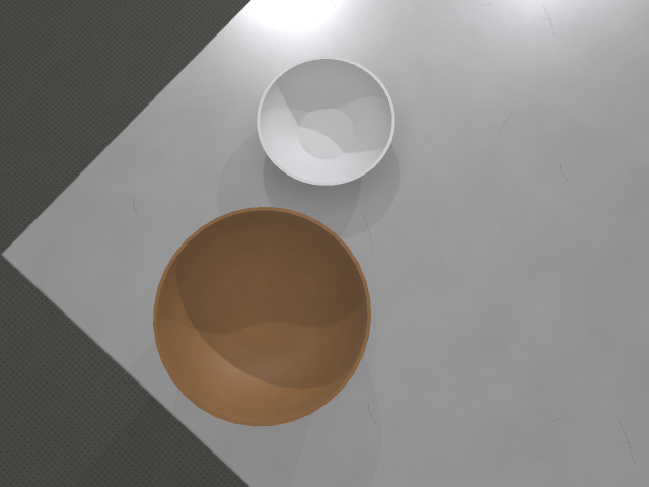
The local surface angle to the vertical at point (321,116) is 90°.
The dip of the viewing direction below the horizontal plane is 78°.
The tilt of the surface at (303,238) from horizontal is 61°.
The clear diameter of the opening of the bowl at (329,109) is 5 in.
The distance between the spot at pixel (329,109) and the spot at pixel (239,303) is 8 in.
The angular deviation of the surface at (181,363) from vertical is 18°.
